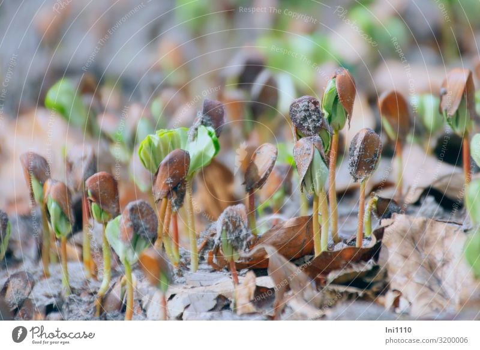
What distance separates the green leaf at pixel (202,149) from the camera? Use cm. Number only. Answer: 25.7
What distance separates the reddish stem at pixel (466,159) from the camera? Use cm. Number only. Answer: 25.8
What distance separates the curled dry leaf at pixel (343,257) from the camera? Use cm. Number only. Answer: 25.6
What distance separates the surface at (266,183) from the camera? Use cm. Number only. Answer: 26.0
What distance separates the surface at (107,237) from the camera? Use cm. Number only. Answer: 26.1
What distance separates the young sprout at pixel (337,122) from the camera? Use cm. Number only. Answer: 25.5
